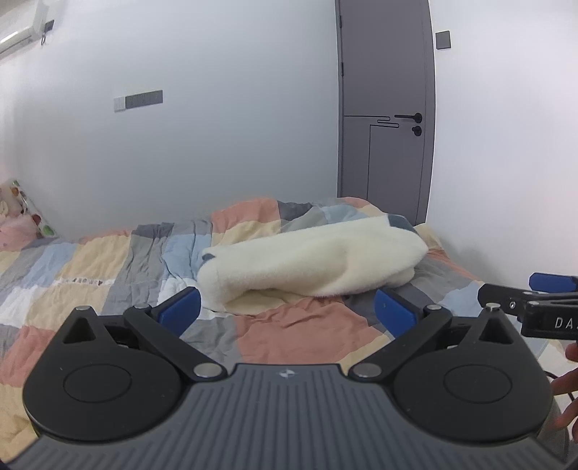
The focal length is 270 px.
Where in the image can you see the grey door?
(387, 109)

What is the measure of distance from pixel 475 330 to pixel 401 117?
1.47m

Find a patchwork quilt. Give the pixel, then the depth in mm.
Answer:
(108, 260), 719 mm

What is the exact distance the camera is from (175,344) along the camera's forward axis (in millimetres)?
71

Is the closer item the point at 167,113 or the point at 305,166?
the point at 167,113

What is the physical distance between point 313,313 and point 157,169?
1.64 metres

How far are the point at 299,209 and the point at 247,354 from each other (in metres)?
0.64

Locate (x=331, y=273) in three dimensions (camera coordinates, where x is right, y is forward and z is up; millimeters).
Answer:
(78, 484, -81)

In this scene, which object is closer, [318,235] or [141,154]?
[318,235]

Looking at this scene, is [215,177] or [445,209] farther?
[215,177]

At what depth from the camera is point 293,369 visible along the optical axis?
0.06 meters

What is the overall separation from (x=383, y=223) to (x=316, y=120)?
158.9 centimetres

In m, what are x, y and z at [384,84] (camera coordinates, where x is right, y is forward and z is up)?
(0.556, 1.341, 0.837)

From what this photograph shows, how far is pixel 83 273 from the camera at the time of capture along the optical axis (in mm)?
641

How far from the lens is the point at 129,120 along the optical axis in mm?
1502

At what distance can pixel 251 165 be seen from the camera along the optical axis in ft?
6.18

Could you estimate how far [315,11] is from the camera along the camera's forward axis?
1553 millimetres

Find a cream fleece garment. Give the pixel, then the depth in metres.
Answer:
[311,260], 0.479 metres

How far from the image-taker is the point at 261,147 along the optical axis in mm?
1859

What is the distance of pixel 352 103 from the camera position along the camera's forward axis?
5.589 feet
